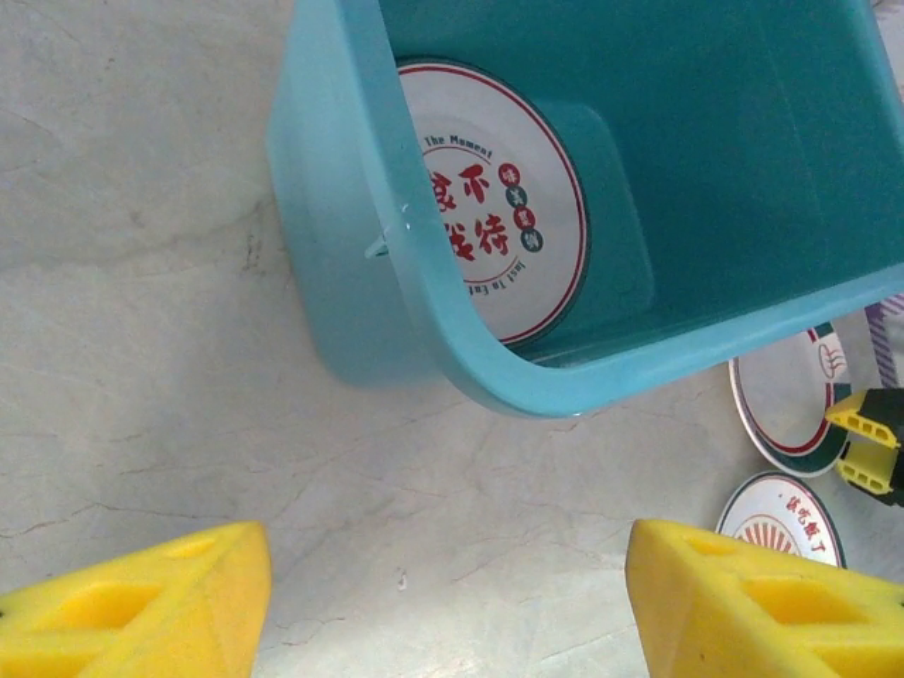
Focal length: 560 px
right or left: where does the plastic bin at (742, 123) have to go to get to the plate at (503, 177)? Left.
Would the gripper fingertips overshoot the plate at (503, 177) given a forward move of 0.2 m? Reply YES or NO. NO.
